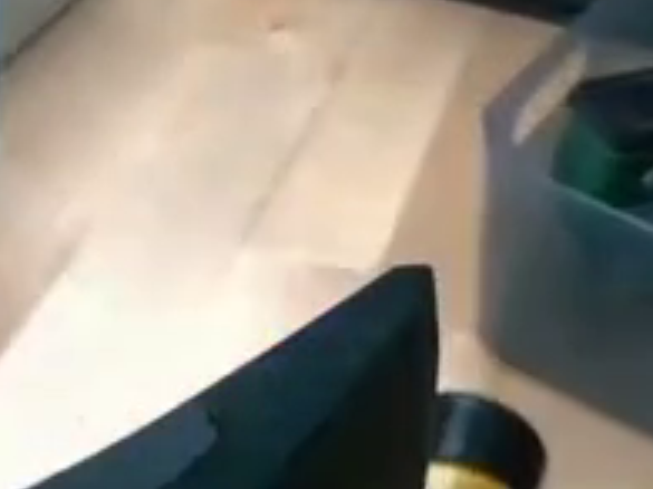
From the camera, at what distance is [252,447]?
72 millimetres

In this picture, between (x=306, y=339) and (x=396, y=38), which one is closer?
(x=306, y=339)

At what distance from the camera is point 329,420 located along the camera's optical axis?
0.08 metres

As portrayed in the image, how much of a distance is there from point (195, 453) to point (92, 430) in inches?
10.71

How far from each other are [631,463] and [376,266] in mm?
113

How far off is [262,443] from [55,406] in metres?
0.28

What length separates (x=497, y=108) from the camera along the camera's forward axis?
324 mm

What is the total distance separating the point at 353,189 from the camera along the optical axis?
1.376 feet

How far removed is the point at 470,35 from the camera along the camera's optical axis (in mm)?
505

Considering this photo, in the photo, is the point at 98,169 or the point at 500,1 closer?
the point at 98,169

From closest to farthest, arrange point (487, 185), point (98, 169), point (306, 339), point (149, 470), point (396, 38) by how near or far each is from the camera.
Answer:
point (149, 470) → point (306, 339) → point (487, 185) → point (98, 169) → point (396, 38)

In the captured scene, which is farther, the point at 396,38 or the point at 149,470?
the point at 396,38

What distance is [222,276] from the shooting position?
382 millimetres

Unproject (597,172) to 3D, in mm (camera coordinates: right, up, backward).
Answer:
(80, 21, -315)

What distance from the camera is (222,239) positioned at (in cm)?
39.6

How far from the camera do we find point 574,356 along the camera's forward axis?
1.091ft

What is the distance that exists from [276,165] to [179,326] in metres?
0.09

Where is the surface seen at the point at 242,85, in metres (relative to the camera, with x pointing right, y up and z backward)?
(-0.033, 0.066, -0.462)

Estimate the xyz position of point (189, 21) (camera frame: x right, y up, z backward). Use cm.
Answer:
(-5.9, 9.9, -49.6)

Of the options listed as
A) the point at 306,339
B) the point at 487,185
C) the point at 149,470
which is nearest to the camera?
the point at 149,470

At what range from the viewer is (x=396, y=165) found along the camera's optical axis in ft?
1.41

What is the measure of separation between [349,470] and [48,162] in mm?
358

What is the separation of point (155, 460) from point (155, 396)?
10.92 inches
